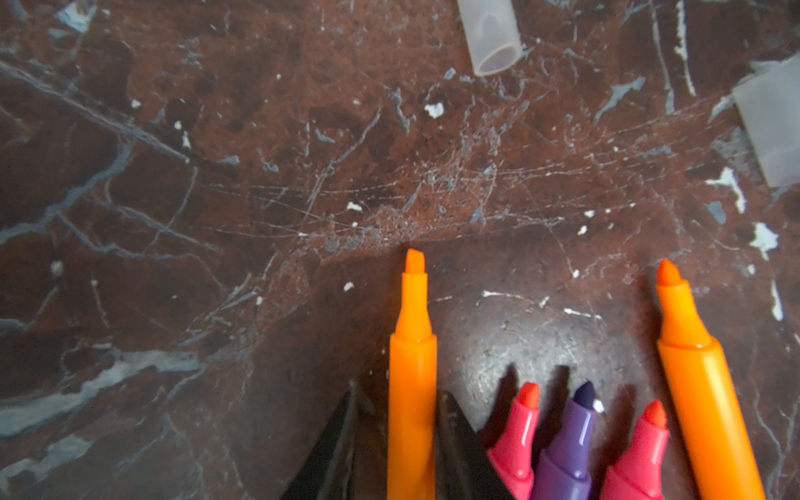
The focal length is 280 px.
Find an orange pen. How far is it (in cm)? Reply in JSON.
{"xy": [412, 344], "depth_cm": 8.6}
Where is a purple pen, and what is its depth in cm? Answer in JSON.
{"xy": [562, 481], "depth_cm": 9.0}
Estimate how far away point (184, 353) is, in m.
0.10
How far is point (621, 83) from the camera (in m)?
0.10
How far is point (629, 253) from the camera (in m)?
0.10
